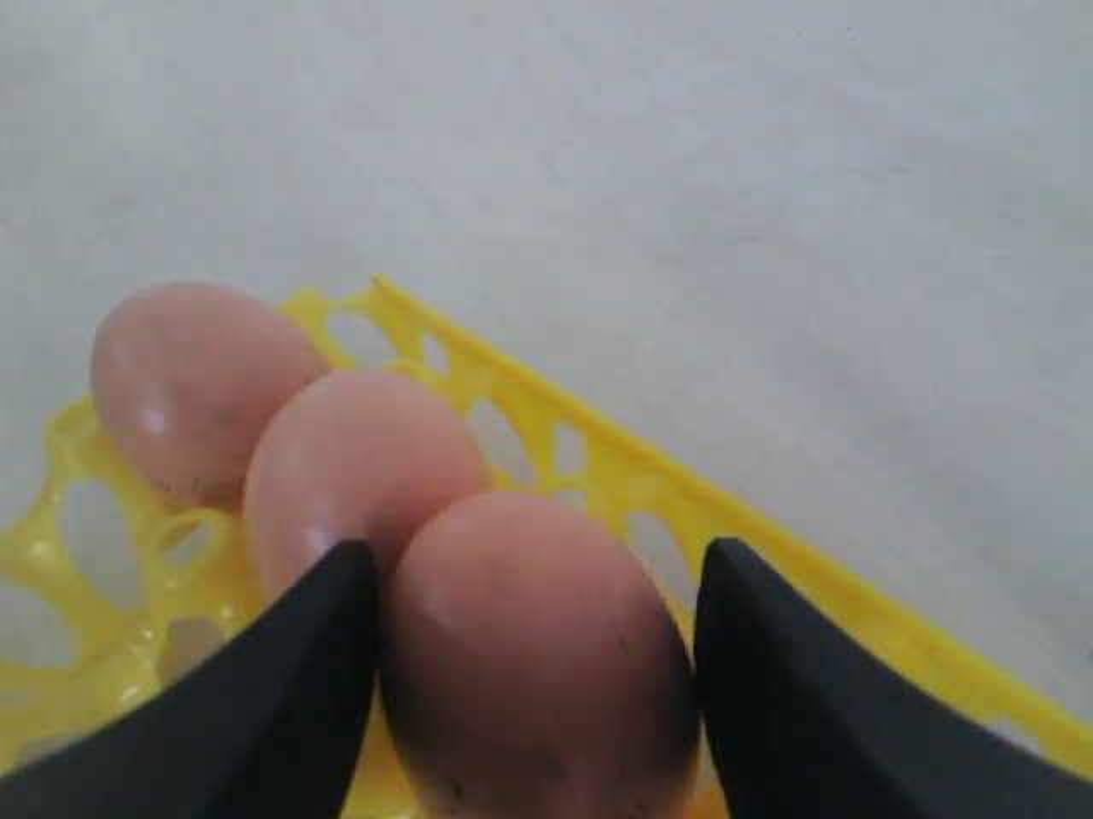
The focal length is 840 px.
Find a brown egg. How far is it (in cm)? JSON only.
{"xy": [537, 674], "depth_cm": 9.6}
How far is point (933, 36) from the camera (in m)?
0.325
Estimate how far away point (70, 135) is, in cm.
37.6
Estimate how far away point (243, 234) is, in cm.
30.4
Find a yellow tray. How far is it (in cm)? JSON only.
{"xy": [627, 485], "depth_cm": 20.0}
